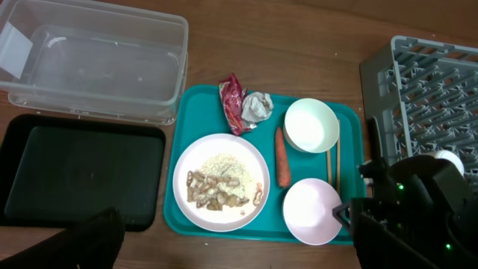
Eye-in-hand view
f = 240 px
Along the tool axis, the plate at (219, 143) sits beyond the tool tip by 0.364 metres.
Relative to the jaws, the side-to-side position of the plate at (219, 143) is 0.041 metres left.
